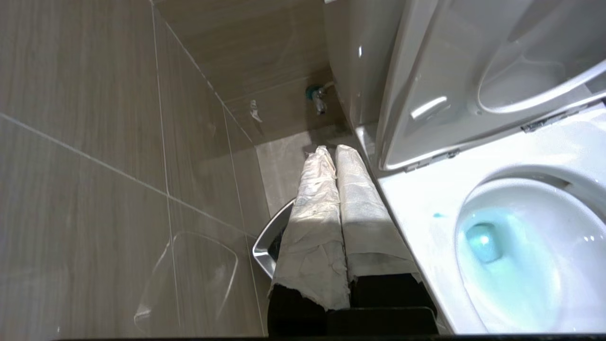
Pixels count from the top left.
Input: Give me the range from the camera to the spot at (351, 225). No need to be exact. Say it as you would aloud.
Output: nine centimetres
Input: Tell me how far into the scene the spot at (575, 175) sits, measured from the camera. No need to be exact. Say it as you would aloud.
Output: forty-eight centimetres
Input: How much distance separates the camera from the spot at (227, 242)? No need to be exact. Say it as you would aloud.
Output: fifty-three centimetres
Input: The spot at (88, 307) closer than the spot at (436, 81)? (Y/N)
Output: Y
